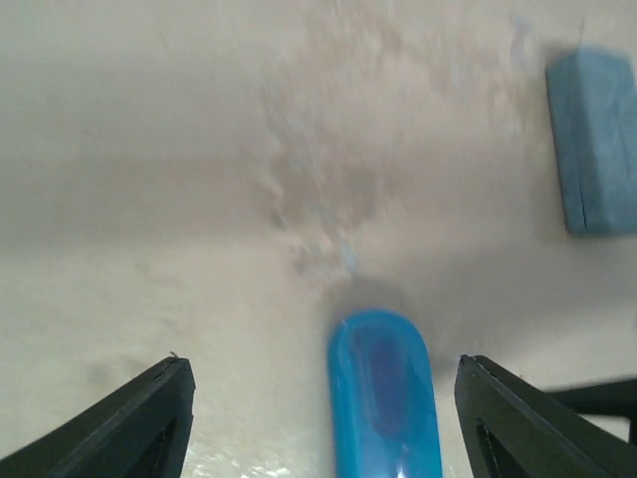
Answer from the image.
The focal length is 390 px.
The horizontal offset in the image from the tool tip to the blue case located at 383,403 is 34 mm to the right.
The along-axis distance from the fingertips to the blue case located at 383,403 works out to 86 mm.
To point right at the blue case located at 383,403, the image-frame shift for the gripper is down.
